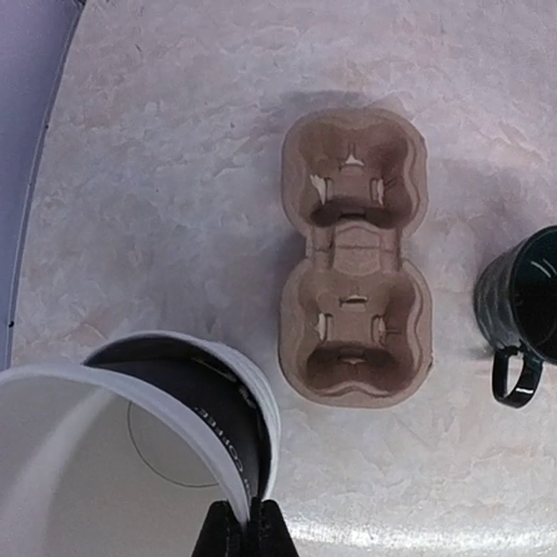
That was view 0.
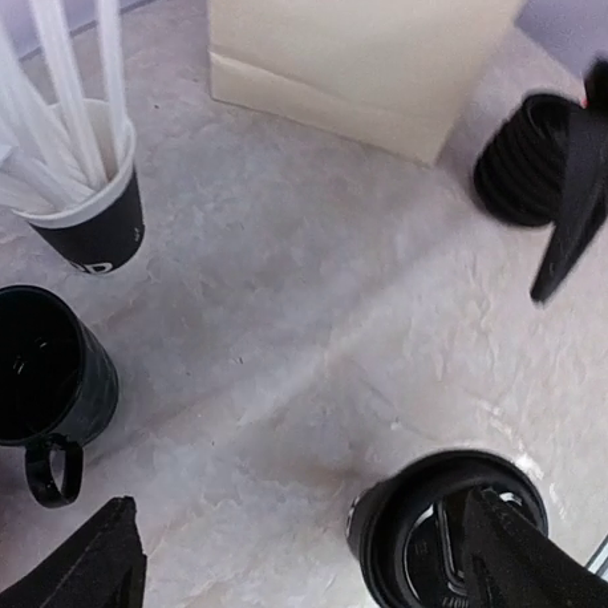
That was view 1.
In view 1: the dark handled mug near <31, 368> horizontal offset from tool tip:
left 18.2 cm
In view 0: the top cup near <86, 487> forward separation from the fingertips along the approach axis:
4.2 cm
